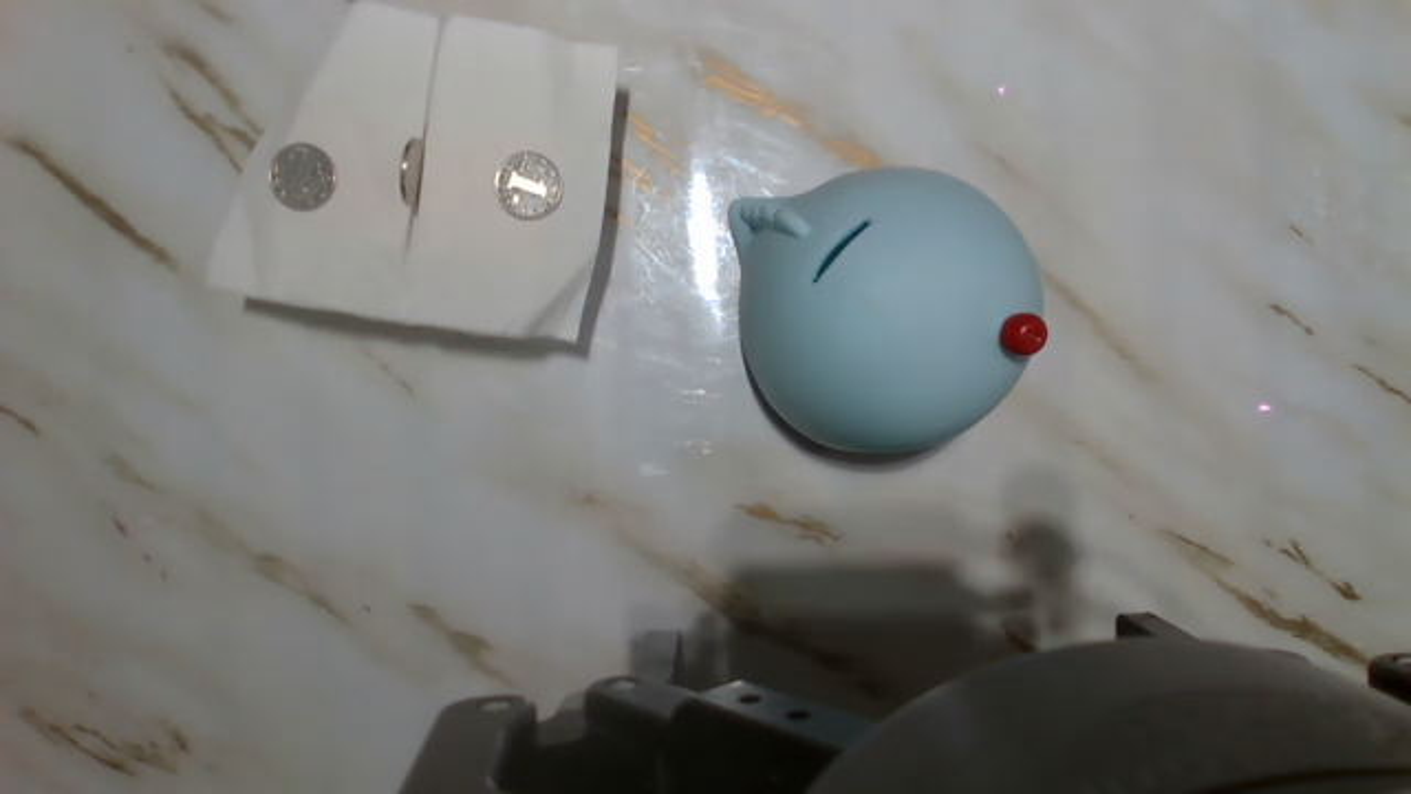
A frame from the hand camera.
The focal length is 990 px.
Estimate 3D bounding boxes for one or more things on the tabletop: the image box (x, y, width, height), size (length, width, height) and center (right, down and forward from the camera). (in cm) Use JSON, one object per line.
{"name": "blue piggy bank", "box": [730, 170, 317, 284], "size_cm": [9.6, 9.4, 10.9], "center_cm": [6.1, -3.0, 37.0]}

